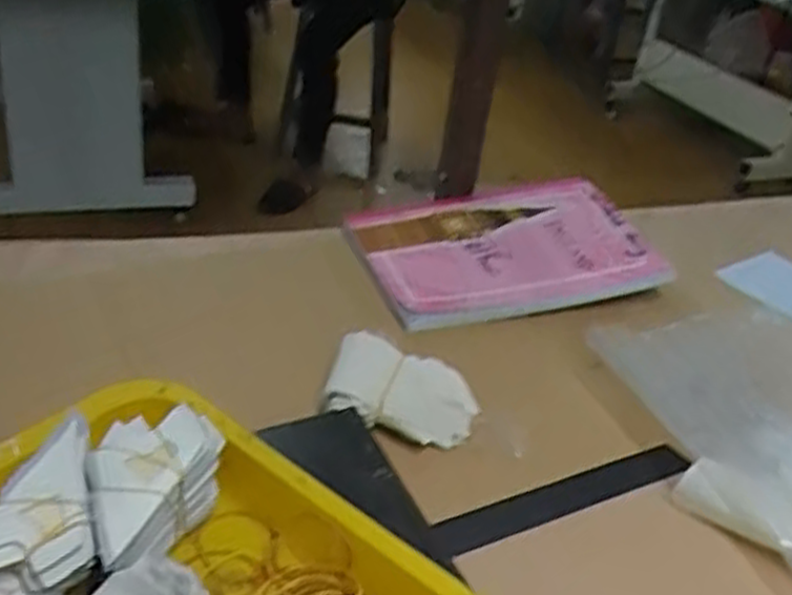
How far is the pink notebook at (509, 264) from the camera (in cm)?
76.2
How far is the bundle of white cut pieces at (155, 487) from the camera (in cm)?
41.2
